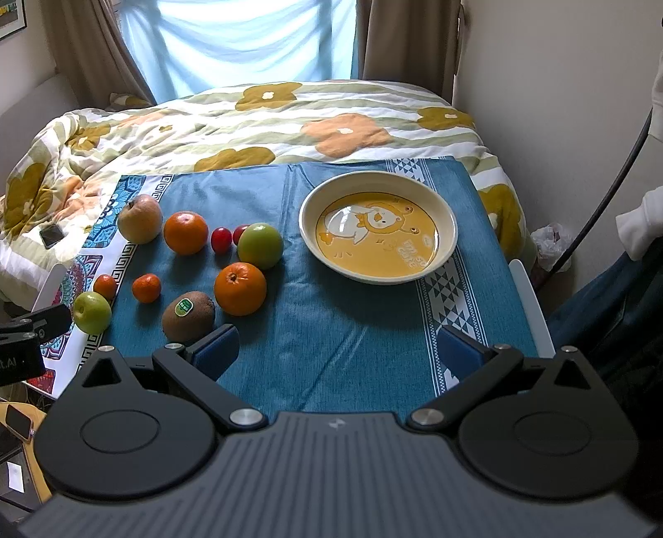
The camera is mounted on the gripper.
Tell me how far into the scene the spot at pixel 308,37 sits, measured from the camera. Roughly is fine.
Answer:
Approximately 136 cm.
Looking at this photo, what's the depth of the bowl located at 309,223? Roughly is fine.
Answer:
Approximately 40 cm.
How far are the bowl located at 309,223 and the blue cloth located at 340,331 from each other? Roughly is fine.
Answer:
Approximately 15 cm.
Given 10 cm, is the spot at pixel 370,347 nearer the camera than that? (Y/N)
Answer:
N.
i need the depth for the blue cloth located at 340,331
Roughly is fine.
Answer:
Approximately 32 cm.
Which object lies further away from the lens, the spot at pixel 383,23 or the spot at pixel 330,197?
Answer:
The spot at pixel 383,23.
